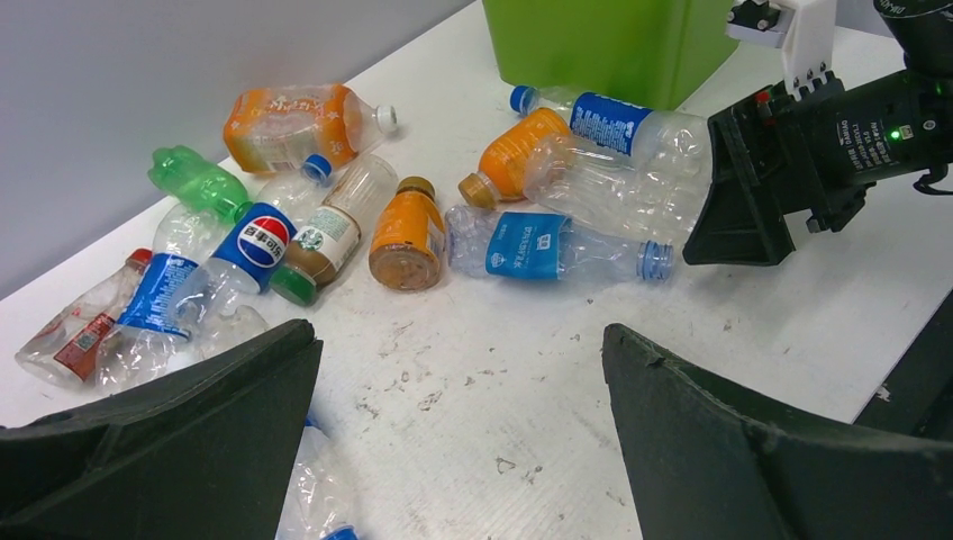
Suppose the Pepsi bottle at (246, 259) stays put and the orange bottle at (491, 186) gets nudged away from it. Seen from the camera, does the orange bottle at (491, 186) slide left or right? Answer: Right.
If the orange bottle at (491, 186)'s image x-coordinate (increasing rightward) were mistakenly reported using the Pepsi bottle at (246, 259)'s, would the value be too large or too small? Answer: Too small.
